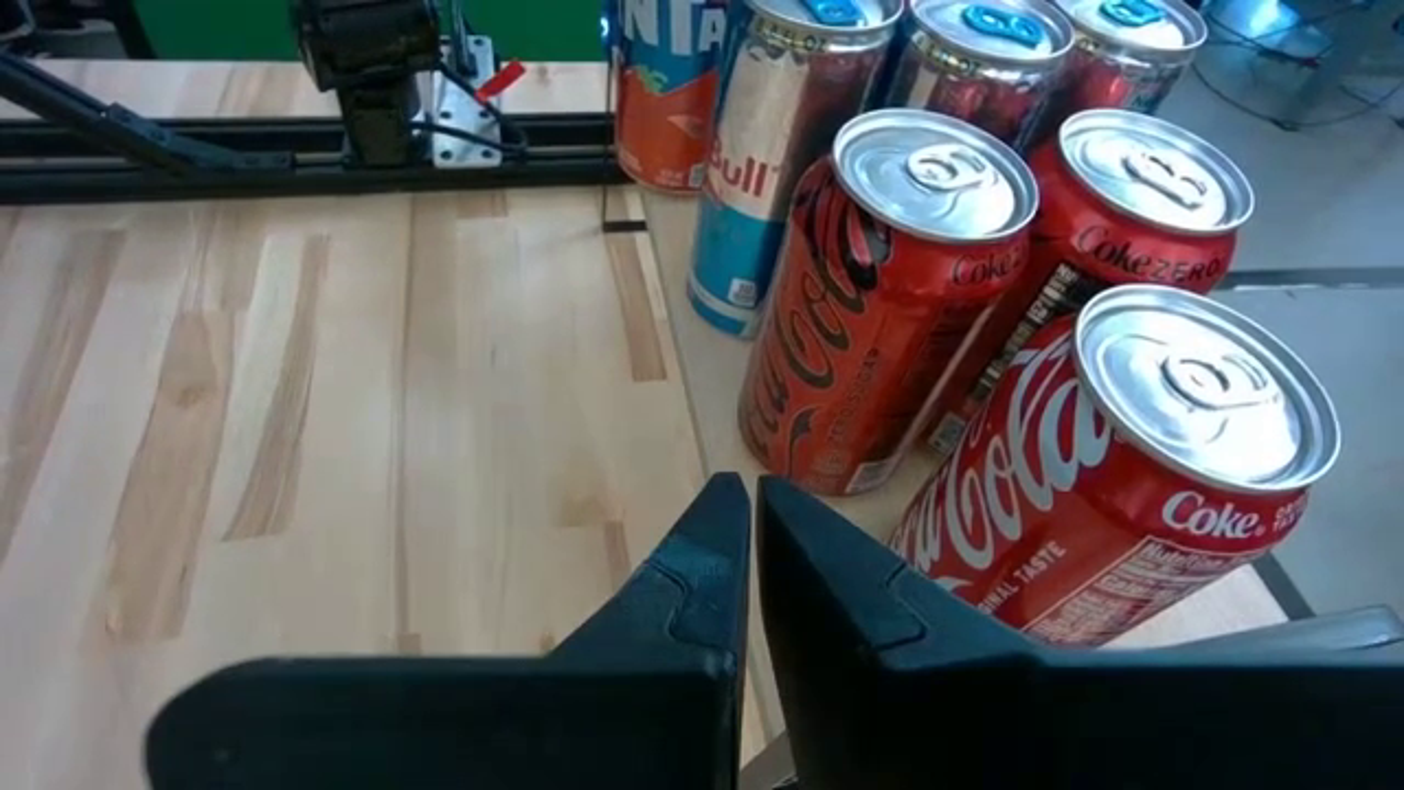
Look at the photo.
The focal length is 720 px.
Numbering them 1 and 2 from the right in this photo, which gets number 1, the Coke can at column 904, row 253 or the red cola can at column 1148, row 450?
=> the red cola can
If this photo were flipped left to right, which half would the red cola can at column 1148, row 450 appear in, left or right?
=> left
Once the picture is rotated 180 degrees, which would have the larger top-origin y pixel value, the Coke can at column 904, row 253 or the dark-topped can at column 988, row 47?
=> the dark-topped can
